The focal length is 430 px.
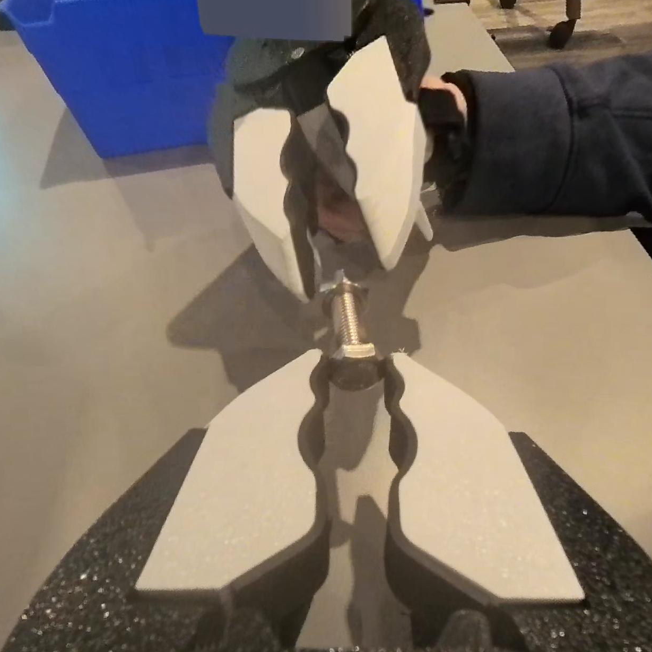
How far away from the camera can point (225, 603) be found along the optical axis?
2.28 inches

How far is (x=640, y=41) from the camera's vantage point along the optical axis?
2347 millimetres

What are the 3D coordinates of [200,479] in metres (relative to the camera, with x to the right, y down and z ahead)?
(-0.024, 0.030, 0.080)

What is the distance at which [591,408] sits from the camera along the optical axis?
0.634ft

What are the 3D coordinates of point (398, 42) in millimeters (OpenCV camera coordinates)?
(27, -101, 172)

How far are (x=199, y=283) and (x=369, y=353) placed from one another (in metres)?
0.187

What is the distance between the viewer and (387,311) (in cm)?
25.1

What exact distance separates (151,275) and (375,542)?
0.221 m

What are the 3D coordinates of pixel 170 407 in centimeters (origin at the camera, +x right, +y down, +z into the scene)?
(-7.9, 4.3, 21.8)

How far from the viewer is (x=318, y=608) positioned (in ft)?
0.482

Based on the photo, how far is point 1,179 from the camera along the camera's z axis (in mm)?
399

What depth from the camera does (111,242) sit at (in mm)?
322

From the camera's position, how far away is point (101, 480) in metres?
0.194

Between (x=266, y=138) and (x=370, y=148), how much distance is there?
5.1 centimetres

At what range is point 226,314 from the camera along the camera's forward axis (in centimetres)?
26.1

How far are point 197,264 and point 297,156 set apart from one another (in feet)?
0.448
